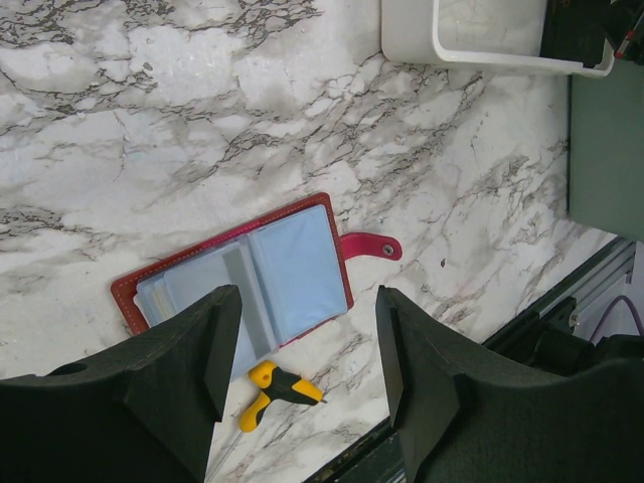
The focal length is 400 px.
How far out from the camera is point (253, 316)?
0.909 feet

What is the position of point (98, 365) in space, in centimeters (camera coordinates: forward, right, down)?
(7.4, -4.3, 2.3)

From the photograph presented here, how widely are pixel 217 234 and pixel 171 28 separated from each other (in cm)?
12.2

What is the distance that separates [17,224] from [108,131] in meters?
0.066

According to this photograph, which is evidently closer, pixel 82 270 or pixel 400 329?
pixel 400 329

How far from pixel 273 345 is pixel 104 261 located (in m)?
0.129

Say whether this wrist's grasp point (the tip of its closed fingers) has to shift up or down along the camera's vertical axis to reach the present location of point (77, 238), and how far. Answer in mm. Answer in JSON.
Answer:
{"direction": "up", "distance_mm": 23}

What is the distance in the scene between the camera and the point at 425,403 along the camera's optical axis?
3.18 inches

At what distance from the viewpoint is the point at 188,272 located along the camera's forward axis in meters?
0.241

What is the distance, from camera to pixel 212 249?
254 millimetres

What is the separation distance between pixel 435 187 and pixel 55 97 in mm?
297

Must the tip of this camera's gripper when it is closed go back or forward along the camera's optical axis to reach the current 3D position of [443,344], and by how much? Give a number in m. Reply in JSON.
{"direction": "back", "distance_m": 0.061}

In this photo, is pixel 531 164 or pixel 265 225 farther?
pixel 531 164

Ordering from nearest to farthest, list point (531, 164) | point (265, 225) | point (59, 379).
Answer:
point (59, 379) → point (265, 225) → point (531, 164)

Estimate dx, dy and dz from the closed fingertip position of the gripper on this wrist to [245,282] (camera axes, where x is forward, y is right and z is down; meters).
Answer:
(0.119, -0.048, 0.005)

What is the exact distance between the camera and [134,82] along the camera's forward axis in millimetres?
213

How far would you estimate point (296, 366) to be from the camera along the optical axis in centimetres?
32.7

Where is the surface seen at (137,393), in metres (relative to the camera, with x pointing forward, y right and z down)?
(0.068, -0.033, 0.026)

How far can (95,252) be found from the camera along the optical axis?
221 mm

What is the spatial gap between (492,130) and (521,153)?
0.216ft

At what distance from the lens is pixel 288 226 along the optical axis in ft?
0.919

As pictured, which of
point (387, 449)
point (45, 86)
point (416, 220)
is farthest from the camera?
point (387, 449)

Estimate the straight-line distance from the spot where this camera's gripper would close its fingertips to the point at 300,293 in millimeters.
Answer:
150

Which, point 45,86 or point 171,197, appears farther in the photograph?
point 171,197

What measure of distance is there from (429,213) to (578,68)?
182mm

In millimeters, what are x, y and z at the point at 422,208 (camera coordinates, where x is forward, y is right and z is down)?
(368, 90, -35)

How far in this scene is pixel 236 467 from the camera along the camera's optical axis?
12.46 inches
